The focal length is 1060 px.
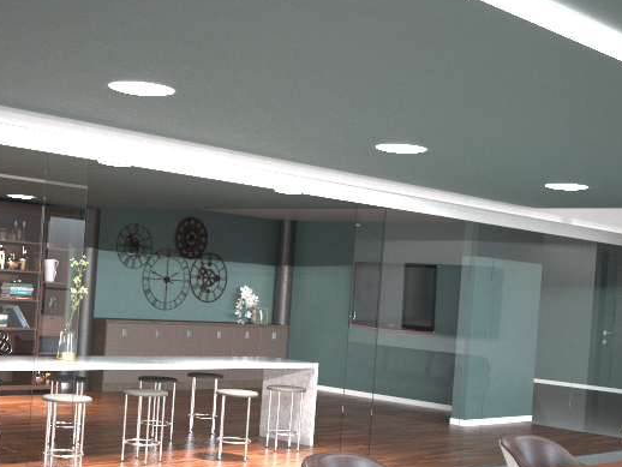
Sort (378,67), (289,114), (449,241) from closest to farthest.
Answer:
(378,67) → (289,114) → (449,241)

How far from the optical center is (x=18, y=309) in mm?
4916

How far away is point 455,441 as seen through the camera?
7.50 meters

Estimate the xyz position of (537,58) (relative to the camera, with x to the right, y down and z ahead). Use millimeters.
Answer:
(656, -506, 3139)

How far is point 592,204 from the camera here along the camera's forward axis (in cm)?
738

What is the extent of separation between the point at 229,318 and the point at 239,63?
34.5 feet

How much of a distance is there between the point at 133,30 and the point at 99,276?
946 cm

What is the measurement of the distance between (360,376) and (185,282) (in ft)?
22.3

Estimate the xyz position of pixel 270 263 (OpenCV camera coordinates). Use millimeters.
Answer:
(-544, 408, 14375)

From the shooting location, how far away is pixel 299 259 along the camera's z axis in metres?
14.4

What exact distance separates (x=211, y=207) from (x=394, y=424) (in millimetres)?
3804

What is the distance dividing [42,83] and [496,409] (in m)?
4.86

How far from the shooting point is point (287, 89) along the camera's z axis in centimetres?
388

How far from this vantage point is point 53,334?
5.07 metres

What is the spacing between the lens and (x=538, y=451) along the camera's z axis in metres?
4.51

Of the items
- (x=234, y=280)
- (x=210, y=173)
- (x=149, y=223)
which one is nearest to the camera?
(x=210, y=173)

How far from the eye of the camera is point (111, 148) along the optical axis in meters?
5.28

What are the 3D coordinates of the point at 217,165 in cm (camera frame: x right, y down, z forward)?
(-50, -37, 579)

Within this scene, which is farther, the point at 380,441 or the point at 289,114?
the point at 380,441

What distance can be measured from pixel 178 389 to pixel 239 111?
8688 millimetres

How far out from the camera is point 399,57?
324cm

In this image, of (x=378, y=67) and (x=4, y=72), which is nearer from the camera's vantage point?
(x=378, y=67)

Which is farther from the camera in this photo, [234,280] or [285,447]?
[234,280]
